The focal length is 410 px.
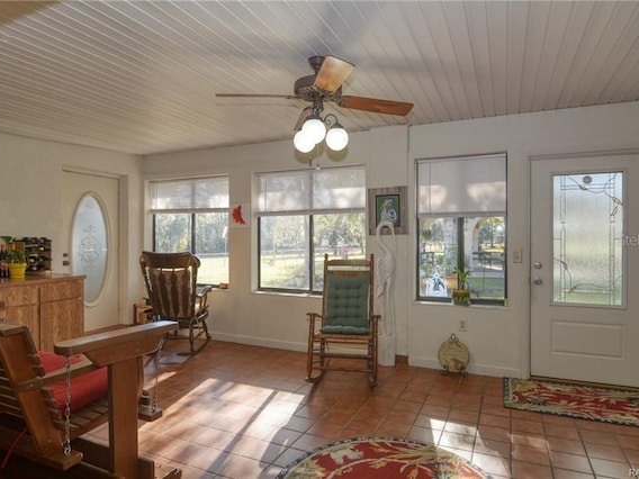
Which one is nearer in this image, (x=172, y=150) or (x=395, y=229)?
(x=395, y=229)

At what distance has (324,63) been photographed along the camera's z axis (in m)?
2.08

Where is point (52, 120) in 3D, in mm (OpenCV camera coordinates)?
(-2546, -1131, 3973)

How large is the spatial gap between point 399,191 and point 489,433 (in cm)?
232

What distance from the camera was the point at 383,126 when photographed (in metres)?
4.24

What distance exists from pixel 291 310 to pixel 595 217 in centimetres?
312

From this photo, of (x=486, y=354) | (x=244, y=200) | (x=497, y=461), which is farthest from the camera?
(x=244, y=200)

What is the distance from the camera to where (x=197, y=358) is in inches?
175

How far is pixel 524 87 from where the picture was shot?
3081 millimetres

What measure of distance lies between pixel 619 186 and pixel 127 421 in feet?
13.0

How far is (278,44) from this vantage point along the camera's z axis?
93.8 inches

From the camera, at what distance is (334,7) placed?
6.54 ft

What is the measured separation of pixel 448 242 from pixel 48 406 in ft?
11.4

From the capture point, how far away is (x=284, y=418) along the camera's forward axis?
297 centimetres

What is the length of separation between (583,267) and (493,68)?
200 cm

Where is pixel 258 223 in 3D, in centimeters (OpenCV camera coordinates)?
(-75, -20, 509)

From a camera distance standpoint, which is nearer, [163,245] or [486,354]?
[486,354]

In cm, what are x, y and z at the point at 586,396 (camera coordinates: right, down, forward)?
(214, 126, 330)

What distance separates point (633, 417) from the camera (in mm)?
2908

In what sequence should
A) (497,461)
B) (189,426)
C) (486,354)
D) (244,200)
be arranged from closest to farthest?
1. (497,461)
2. (189,426)
3. (486,354)
4. (244,200)

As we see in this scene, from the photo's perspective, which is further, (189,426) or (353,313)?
(353,313)

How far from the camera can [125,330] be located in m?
1.92

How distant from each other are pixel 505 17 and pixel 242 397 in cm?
315
